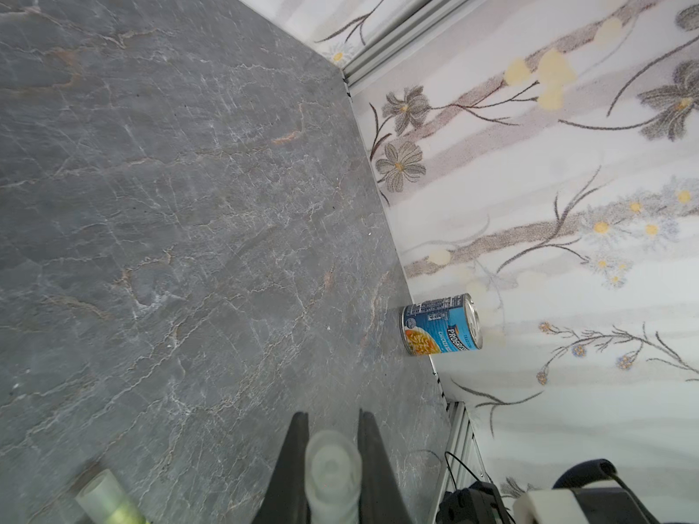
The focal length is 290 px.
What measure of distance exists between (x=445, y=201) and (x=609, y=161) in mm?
253

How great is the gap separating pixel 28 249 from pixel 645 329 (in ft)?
2.505

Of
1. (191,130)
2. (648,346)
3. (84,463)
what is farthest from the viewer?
(648,346)

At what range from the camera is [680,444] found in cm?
52.4

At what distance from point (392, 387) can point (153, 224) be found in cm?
37.0

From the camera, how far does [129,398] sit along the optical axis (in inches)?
6.72

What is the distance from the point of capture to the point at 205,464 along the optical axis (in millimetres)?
198

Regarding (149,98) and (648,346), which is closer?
(149,98)

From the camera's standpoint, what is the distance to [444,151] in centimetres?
59.5

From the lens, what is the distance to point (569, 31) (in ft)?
1.572

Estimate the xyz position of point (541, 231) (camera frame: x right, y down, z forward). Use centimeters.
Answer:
(34.6, -5.2, 55.0)

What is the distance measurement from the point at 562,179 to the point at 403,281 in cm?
31.4

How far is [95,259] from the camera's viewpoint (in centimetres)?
17.2

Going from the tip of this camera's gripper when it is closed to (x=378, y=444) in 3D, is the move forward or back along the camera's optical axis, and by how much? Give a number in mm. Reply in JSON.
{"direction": "back", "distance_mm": 18}

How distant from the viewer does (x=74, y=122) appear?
0.179 m

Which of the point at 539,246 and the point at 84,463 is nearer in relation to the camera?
the point at 84,463

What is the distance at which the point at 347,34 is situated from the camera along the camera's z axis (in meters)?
0.543

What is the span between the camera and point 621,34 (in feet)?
1.489

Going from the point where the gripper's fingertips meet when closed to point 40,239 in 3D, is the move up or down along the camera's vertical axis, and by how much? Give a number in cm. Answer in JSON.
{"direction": "up", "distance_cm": 6.1}

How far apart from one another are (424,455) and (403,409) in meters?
0.085

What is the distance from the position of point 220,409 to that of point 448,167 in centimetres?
55.8

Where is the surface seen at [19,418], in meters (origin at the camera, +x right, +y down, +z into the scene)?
(-0.158, 0.070, 0.133)

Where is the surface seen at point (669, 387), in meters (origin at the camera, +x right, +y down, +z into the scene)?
(0.530, 0.196, 0.515)

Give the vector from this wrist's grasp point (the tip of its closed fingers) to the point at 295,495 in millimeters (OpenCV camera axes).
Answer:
(-6, -6, -35)

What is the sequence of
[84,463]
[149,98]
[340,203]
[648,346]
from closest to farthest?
1. [84,463]
2. [149,98]
3. [340,203]
4. [648,346]

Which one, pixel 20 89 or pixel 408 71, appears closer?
pixel 20 89

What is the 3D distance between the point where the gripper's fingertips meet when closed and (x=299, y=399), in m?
0.207
